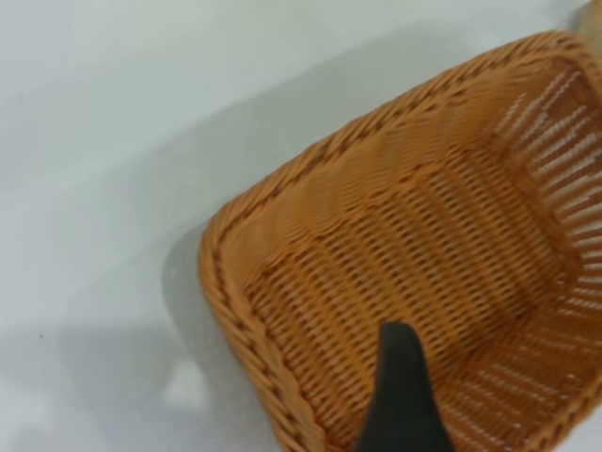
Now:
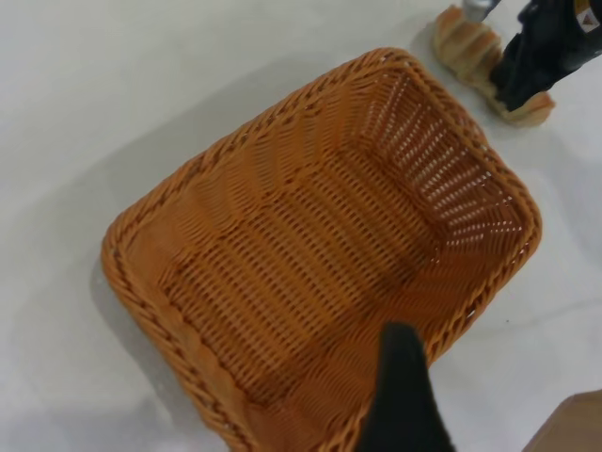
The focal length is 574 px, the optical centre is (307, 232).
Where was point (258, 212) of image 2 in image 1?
[363, 213]
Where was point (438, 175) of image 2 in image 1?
[584, 196]
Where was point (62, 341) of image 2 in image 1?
[119, 339]
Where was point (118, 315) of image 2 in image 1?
[188, 316]
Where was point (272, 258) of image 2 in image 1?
[374, 271]
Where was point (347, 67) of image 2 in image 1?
[512, 48]
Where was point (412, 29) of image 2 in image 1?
[557, 12]
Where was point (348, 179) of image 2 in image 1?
[471, 185]
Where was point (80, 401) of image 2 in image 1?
[132, 416]
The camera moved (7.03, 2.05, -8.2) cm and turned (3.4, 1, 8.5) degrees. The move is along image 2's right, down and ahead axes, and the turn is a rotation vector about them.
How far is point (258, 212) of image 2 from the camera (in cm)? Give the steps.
Same point in image 1: (363, 213)
Lens distortion: small
Without the rotation = (363, 213) rotated by (-3.4, -1, -8.5) degrees = (352, 240)
Parallax in x = 352 - 258 = 94 px
Pixels from centre = 352 - 307 = 45 px
Depth = (focal length · move right - pixels from centre · move ahead) / parallax = (574 · 7.03 - 45 · (-8.2)) / 94 = (4035.22 - (-369)) / 94 = 4404.22 / 94 = 46.9 cm
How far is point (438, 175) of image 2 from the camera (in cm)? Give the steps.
Same point in image 1: (584, 196)
Lens distortion: small
Without the rotation = (584, 196) rotated by (-3.4, -1, -8.5) degrees = (565, 191)
Parallax in x = 565 - 438 = 127 px
Pixels from centre = 565 - 307 = 258 px
Depth = (focal length · move right - pixels from centre · move ahead) / parallax = (574 · 7.03 - 258 · (-8.2)) / 127 = (4035.22 - (-2115.6)) / 127 = 6150.82 / 127 = 48.4 cm
